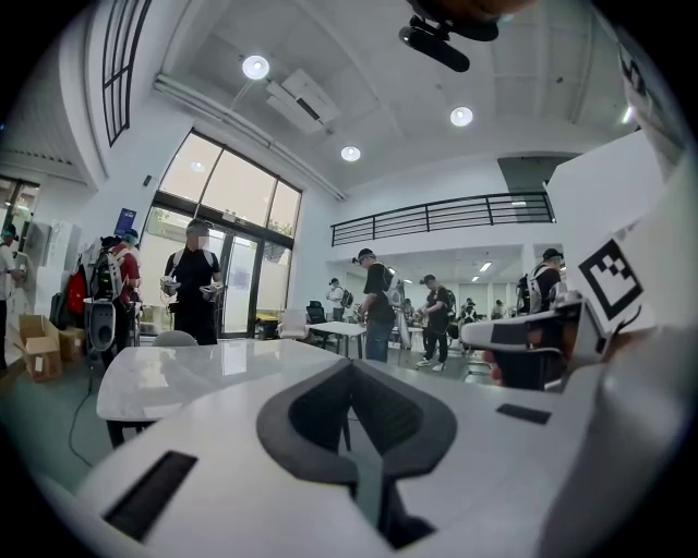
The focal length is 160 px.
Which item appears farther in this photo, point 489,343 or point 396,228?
point 396,228

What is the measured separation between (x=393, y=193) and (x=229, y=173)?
4.462 m

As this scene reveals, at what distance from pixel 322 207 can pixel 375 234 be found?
2.112 meters

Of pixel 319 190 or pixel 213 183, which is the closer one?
pixel 213 183

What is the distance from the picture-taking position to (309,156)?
13.778 ft

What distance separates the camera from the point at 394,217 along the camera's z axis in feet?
14.362

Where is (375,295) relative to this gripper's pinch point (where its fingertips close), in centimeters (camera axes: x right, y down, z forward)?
(28.0, 12.4, 156.5)

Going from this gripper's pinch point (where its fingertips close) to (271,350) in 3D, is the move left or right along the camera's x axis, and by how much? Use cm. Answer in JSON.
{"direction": "left", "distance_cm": 51.8}

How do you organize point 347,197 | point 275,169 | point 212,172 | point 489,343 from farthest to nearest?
point 347,197, point 275,169, point 212,172, point 489,343

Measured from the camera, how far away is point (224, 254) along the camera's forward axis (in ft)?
10.236

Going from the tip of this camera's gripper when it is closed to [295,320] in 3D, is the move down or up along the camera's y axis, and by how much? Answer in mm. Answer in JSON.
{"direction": "down", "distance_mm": 824}

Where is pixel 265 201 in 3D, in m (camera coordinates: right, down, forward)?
(-2.197, -2.085, 3.896)

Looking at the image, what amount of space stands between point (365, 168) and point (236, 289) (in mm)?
5192

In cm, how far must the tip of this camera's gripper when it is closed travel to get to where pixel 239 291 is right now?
415.7

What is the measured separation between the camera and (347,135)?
3.763 metres

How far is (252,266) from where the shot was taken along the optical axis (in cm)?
368.7

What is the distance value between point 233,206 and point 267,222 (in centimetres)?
96.2

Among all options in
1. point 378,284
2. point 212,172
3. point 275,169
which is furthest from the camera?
point 275,169

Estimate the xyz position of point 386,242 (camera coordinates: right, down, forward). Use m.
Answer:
(1.050, -0.986, 4.326)

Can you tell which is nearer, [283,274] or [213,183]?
[213,183]

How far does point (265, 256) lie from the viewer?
3979 millimetres

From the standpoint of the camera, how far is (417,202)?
4096mm

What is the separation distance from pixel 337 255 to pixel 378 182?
2806 millimetres

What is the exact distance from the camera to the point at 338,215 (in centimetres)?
565.3

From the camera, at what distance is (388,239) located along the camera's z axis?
4.314 m

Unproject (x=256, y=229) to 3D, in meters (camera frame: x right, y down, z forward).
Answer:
(-2.258, -1.231, 3.698)

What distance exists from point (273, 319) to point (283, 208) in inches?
122.36
